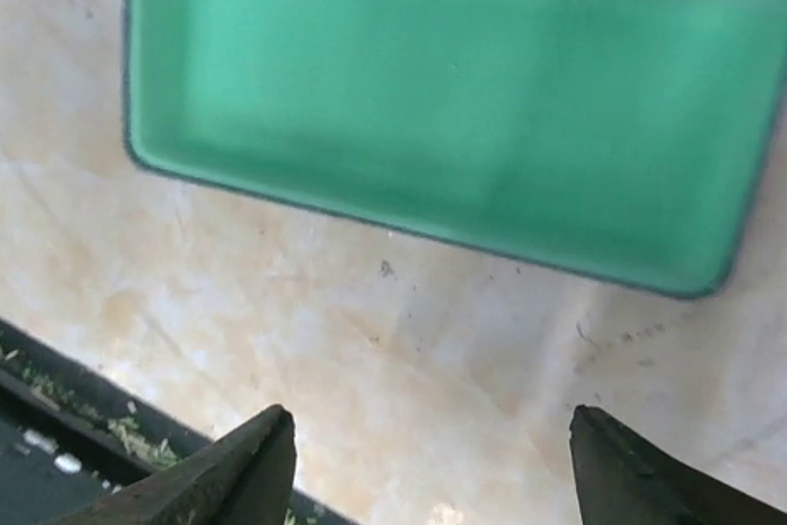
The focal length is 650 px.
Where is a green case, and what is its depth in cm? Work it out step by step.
Pixel: (555, 100)
Edge pixels: (128, 0), (768, 142)
Size in pixels = √((768 - 128)² + (142 - 0)²) = 656 px
Physical size ≈ 16.4 cm
Distance = focal length × physical size / size in pixels = 650 × 16.4 / 656 = 16.2 cm
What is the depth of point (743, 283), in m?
0.15
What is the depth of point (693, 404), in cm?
16.3
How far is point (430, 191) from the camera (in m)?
0.17
